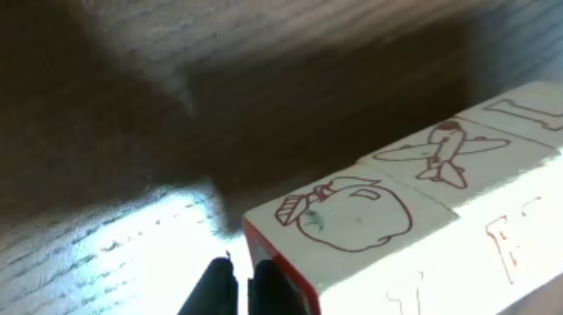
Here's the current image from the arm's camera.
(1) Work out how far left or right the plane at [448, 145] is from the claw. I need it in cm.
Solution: About 4.5 centimeters to the right, I think.
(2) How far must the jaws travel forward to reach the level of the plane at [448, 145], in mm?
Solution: Looks like 23 millimeters.
